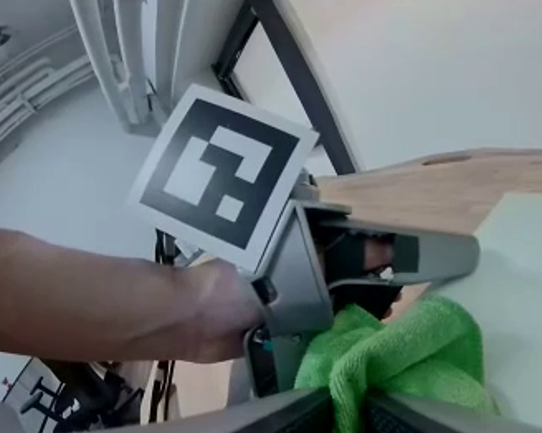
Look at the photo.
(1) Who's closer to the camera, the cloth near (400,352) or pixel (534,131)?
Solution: the cloth near (400,352)
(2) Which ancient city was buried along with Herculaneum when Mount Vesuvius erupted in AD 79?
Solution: Pompeii was buried in that eruption.
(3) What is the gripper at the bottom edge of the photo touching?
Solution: It is touching a bright green, fluffy cloth.
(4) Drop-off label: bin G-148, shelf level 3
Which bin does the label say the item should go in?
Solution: Bin G-148
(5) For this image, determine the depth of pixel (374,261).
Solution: 11.6cm
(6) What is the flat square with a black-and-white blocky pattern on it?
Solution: A printed visual marker
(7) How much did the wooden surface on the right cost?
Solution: I can't tell the price of the wooden surface from the photo.
